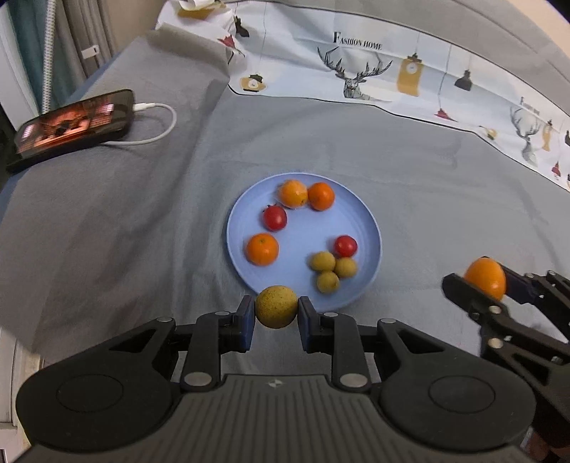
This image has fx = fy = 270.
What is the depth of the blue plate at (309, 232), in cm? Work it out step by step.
True span ≈ 19.7 cm
Edge pixels: (229, 216), (379, 262)
Span in pixels = √((379 - 229)² + (262 - 216)²) = 157 px
Distance from the camera = focal length · true span / span in pixels = 270 · 19.7 / 157 = 33.9 cm
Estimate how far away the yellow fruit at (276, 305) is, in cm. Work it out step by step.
True span ≈ 2.3 cm
Edge pixels: (276, 285), (276, 328)
Span in pixels = 328 - 285 = 43 px
Distance from the camera = focal length · true span / span in pixels = 270 · 2.3 / 43 = 14.4 cm
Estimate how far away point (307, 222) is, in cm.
35.3
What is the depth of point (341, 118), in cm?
47.3
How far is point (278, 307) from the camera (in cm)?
13.4
